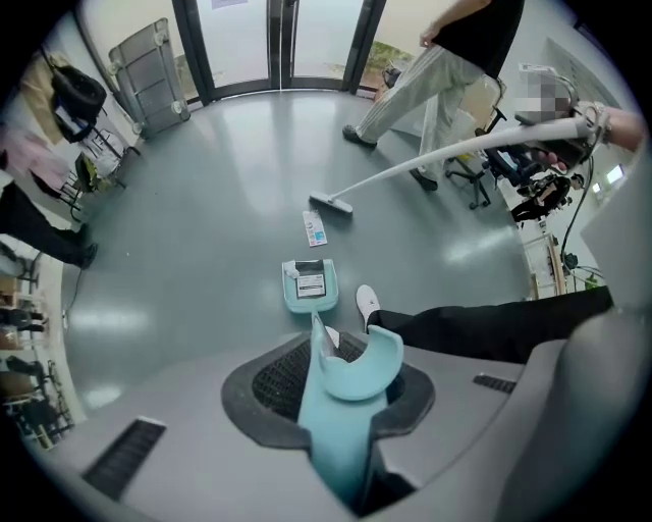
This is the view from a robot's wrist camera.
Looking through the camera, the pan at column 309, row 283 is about 74.3 cm away.
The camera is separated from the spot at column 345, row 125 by 111.9 cm.
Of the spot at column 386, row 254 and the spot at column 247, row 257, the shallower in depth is the spot at column 247, row 257.
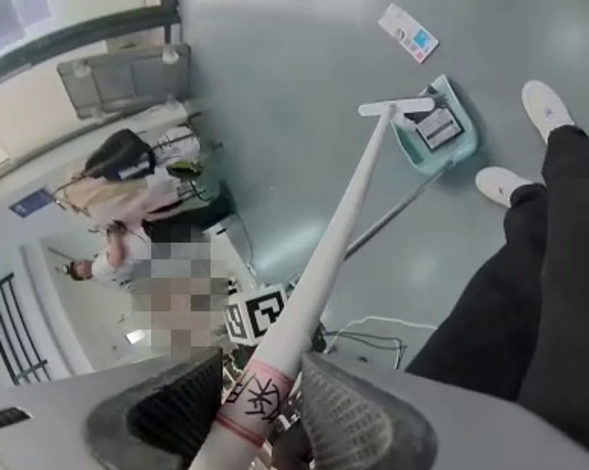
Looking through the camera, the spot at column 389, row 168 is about 97.2 cm away.
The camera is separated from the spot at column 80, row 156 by 174.7 cm.
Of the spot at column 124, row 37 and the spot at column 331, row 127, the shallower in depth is the spot at column 331, row 127.
